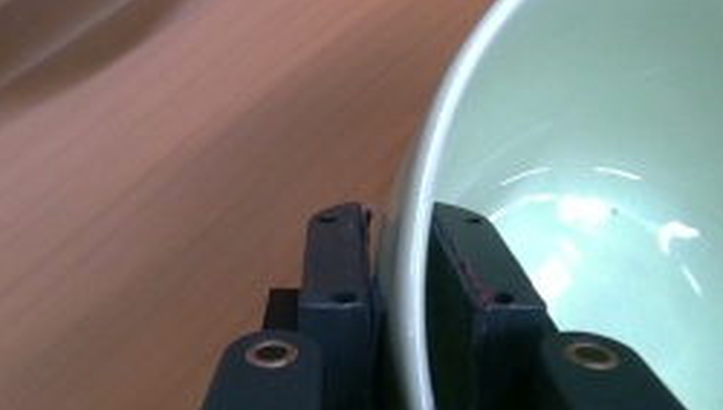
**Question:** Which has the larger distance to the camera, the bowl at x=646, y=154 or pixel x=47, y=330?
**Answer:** bowl at x=646, y=154

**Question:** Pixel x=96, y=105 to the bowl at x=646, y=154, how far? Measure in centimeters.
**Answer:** 11.3

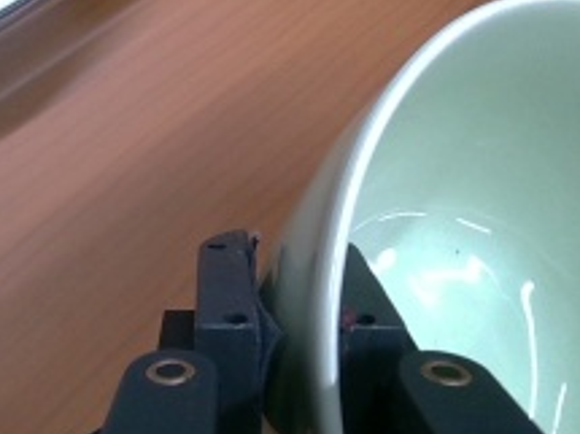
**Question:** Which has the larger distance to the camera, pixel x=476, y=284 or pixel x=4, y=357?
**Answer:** pixel x=476, y=284

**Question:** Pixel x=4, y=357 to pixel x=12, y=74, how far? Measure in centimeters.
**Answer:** 6.9

